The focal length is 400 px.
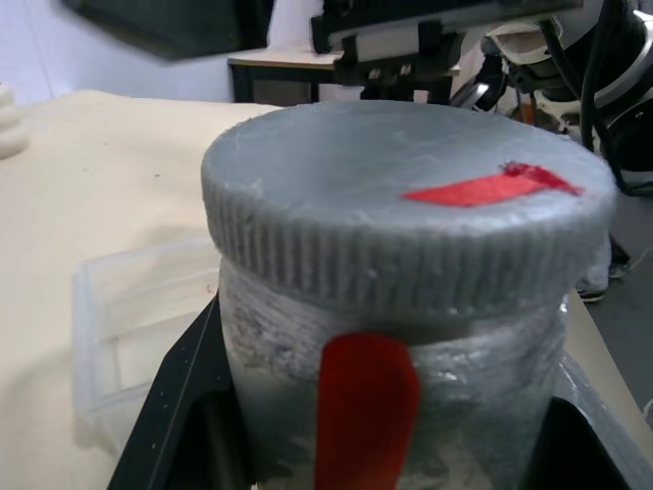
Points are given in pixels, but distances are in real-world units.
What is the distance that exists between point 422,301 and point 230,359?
3.2 cm

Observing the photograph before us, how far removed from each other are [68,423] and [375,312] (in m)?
0.213

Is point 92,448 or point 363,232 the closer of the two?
point 363,232

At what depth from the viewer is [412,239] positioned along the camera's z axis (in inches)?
2.08

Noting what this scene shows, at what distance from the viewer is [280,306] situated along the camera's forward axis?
6.2 centimetres

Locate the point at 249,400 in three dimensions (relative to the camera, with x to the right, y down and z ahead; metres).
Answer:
(-0.012, 0.024, 0.063)

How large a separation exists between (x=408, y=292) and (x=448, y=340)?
0.035 feet

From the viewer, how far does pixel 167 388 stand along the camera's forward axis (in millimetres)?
62

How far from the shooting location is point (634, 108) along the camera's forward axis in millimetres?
272

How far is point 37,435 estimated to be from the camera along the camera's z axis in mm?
195

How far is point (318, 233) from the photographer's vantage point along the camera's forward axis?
2.14 inches

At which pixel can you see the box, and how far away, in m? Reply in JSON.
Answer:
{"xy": [132, 326], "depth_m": 0.261}

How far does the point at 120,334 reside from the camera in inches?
10.01

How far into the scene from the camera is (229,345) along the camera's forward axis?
64 mm

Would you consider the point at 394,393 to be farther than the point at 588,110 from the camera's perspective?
No

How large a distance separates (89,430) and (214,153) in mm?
195

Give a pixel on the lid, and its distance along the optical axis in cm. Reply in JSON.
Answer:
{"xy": [407, 209], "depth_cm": 5.5}

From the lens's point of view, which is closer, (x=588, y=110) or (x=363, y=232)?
(x=363, y=232)

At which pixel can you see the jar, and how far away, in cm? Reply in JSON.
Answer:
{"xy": [393, 409], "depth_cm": 6.2}

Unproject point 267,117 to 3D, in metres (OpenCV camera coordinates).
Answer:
(-0.010, -0.023, 0.072)
